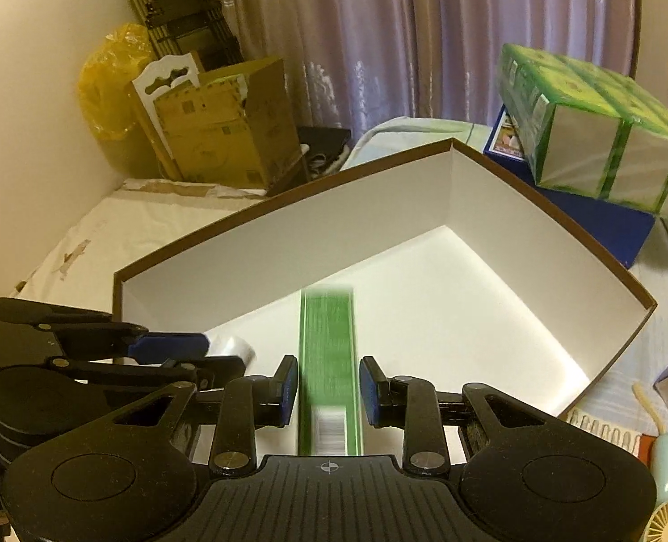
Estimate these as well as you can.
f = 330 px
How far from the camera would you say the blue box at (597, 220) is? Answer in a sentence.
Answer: Measured from the camera, the blue box at (597, 220) is 28 centimeters away.
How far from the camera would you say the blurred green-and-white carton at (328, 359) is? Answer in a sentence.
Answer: Measured from the camera, the blurred green-and-white carton at (328, 359) is 13 centimeters away.
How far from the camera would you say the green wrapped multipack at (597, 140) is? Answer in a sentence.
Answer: Measured from the camera, the green wrapped multipack at (597, 140) is 21 centimeters away.
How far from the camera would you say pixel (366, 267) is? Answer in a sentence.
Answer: Measured from the camera, pixel (366, 267) is 35 centimeters away.
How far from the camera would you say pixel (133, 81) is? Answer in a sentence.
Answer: Measured from the camera, pixel (133, 81) is 88 centimeters away.
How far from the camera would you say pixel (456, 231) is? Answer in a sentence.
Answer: Measured from the camera, pixel (456, 231) is 37 centimeters away.
